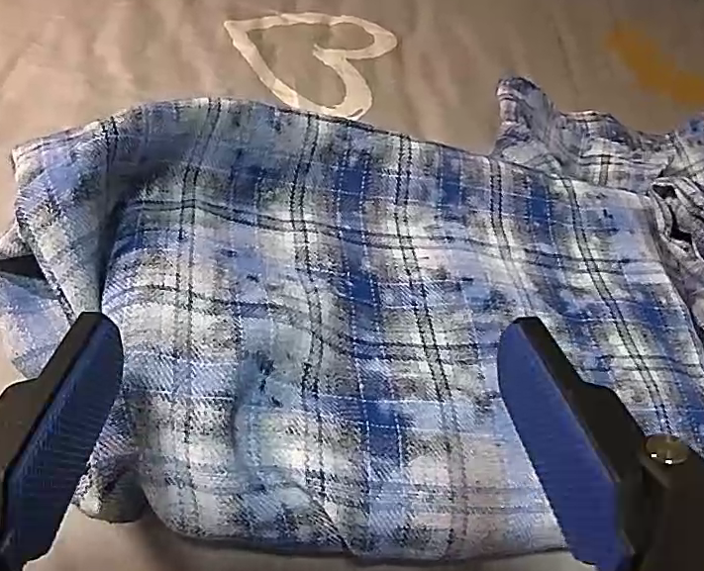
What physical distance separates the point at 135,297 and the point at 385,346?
82mm

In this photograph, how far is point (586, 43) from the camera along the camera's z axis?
470 mm

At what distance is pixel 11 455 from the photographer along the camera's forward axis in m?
0.07

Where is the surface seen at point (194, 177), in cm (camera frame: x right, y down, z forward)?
(-6.0, -4.0, 22.4)

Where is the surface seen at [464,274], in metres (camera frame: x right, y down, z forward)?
(0.043, -0.003, 0.231)

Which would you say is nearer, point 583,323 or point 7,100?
point 583,323

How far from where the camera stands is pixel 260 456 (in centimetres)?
16.0

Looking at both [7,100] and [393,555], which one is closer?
[393,555]

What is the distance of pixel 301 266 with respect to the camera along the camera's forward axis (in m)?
0.22

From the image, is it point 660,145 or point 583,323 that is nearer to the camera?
point 583,323

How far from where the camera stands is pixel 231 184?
231mm

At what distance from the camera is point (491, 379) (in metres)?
0.20

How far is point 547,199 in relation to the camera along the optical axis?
26.9 cm

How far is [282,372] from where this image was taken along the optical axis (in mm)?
175

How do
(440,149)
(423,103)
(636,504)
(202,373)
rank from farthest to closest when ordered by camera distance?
1. (423,103)
2. (440,149)
3. (202,373)
4. (636,504)

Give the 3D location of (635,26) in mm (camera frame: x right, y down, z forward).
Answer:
(288, -242, 518)

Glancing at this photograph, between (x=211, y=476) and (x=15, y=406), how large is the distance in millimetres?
77

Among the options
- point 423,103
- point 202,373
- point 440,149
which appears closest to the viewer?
point 202,373

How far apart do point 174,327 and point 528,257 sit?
15.0cm

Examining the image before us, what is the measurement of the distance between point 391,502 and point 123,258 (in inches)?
4.25

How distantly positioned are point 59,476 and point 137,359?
0.07 metres

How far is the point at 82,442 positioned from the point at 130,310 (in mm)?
73

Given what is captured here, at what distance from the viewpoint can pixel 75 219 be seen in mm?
172
